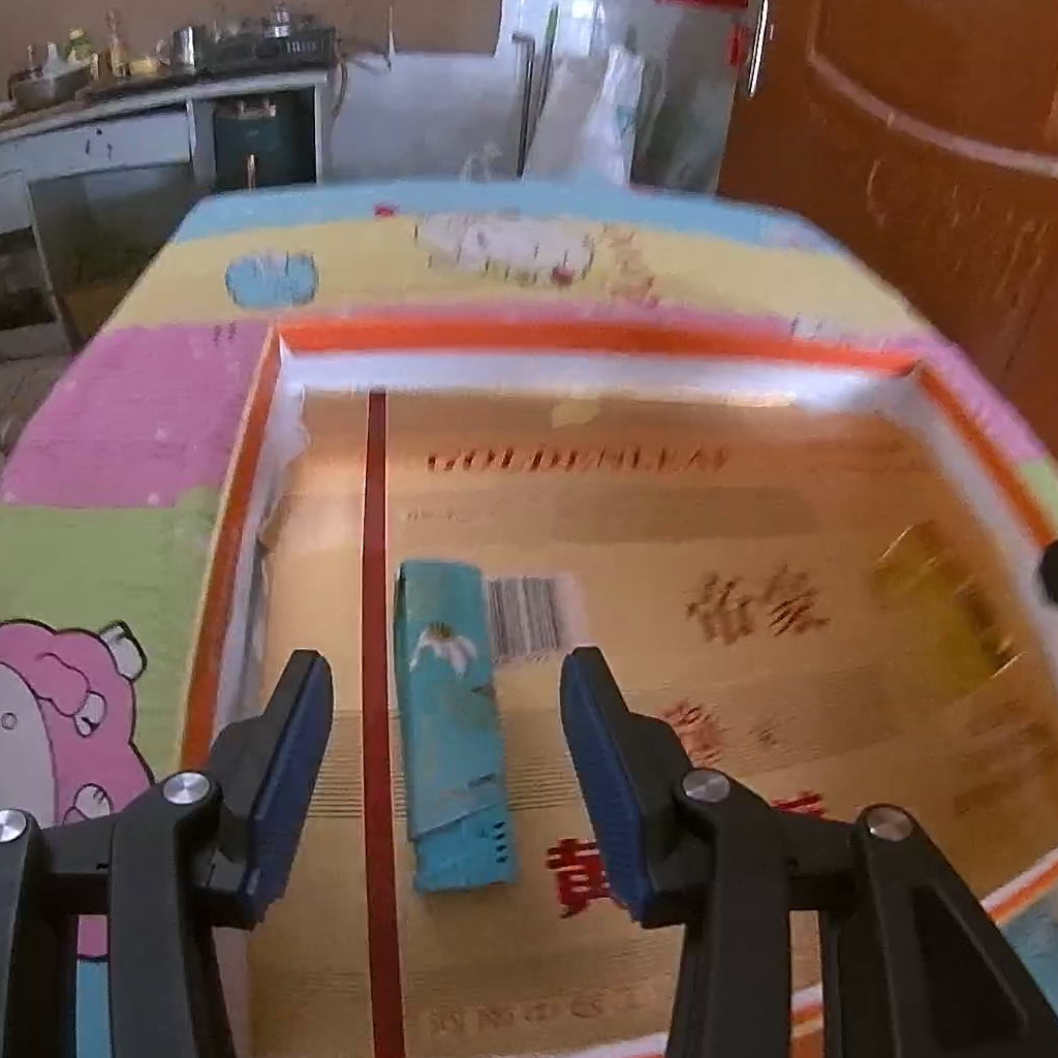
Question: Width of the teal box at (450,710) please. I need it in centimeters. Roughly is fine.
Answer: Around 2cm across.

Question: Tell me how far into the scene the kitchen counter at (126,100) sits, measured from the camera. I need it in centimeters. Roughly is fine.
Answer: It's roughly 117cm from the lens.

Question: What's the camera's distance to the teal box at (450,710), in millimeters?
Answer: The teal box at (450,710) sits about 140mm away.

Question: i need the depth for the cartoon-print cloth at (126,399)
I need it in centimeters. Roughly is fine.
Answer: Maybe 24cm.

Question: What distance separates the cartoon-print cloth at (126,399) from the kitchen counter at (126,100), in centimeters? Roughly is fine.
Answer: Looks like 148cm.

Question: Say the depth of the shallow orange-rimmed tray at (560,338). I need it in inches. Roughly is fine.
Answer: 9in or so.

